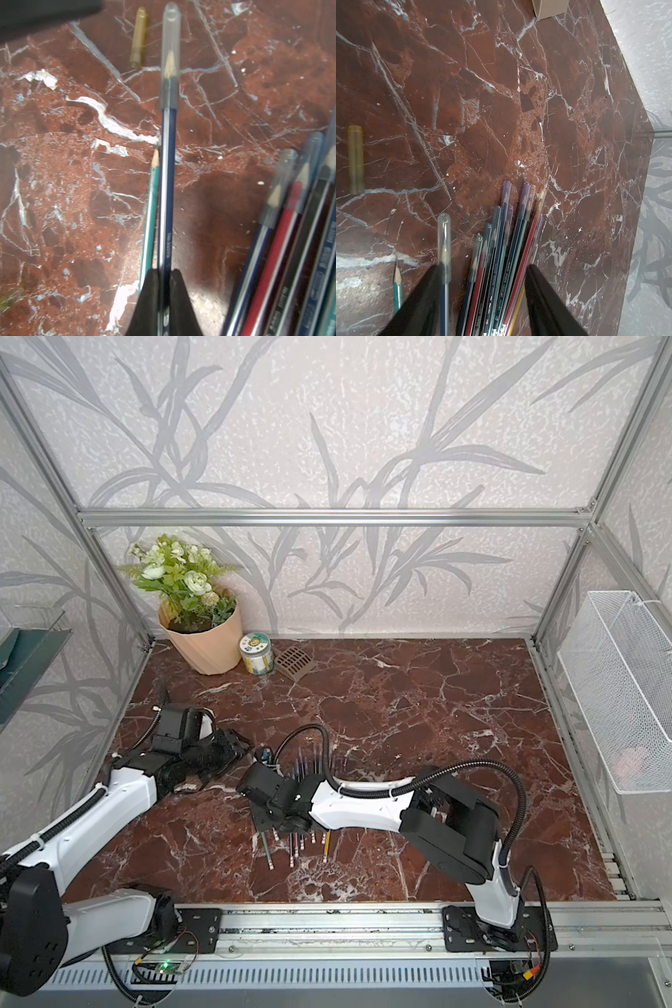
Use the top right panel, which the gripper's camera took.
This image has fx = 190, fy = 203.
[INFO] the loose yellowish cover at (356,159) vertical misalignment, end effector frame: up 2.9cm
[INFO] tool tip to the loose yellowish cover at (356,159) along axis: 6.5cm
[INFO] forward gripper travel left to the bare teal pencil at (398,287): 4.2cm
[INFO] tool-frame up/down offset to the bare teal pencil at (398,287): down 7.6cm
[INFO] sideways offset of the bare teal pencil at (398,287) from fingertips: left 7.5cm
